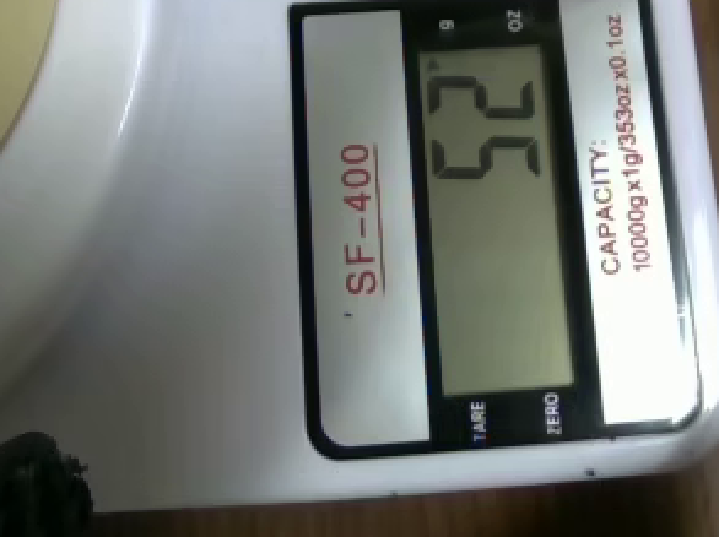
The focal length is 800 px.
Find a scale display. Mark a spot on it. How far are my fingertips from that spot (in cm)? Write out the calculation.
Where the fingertips would meet: at (453, 491), depth: about 9.5 cm
Scale display: at (492, 170), depth: about 11.9 cm
Ahead = object depth - fingertip depth = 11.9 - 9.5 = 2.4 cm
Right of the fingertips: about 0.6 cm
Down from the fingertips: about -4.0 cm
Total distance = sqrt(ahead^2 + right^2 + down^2) = sqrt(2.4^2 + 0.6^2 + (-4.0)^2) = 4.7 cm
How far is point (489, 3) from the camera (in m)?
0.124
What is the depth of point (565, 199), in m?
0.118
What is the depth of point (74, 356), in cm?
11.5
